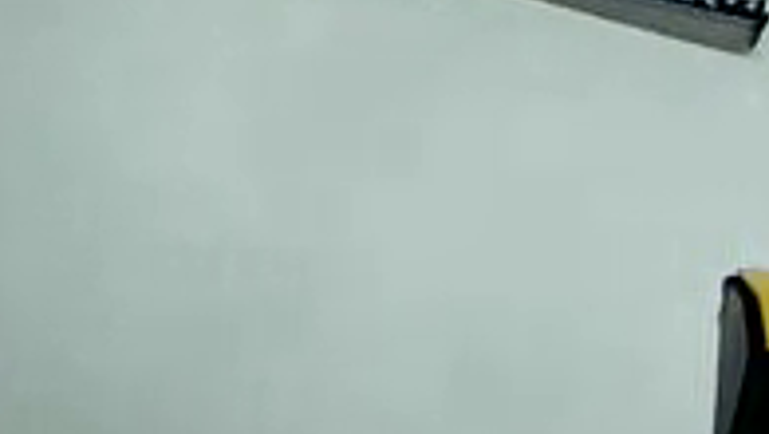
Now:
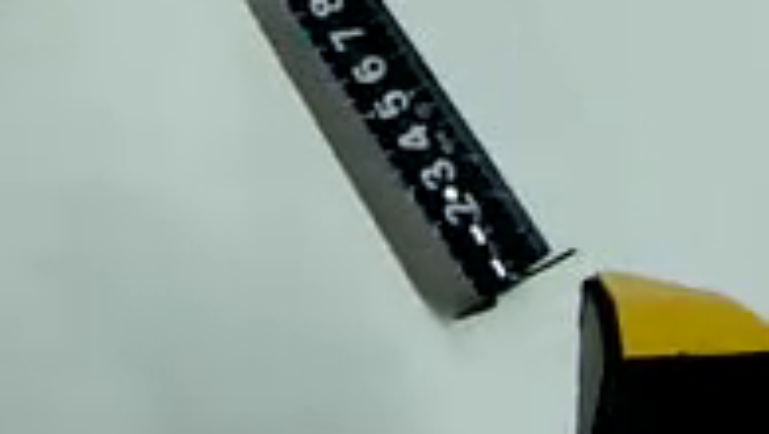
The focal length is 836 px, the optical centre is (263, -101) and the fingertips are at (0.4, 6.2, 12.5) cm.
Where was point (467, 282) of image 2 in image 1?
[745, 21]
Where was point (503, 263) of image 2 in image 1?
[753, 1]
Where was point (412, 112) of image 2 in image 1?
out of view
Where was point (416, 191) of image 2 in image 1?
[687, 5]
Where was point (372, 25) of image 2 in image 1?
out of view
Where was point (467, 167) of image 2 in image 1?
out of view
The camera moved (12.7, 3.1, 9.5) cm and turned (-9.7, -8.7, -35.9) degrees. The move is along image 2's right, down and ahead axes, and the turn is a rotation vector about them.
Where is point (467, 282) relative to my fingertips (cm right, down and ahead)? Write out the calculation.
In image 1: (745, 21)
Lens distortion: too large to triangulate
Estimated depth ≈ 16.6 cm
Right of the camera ≈ 4.5 cm
Down from the camera ≈ 8.4 cm
Offset = (right, down, depth) − fingertips = (4.5, 8.4, 16.6) − (0.4, 6.2, 12.5) = (4.1, 2.2, 4.1) cm
Between the fingers? no
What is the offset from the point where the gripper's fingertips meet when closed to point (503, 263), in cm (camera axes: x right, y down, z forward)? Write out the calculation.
In image 1: (753, 1)
Lens distortion: too large to triangulate
Estimated depth ≈ 16.7 cm
Right of the camera ≈ 5.3 cm
Down from the camera ≈ 8.0 cm
Offset = (right, down, depth) − fingertips = (5.3, 8.0, 16.7) − (0.4, 6.2, 12.5) = (4.9, 1.8, 4.2) cm
Between the fingers? no
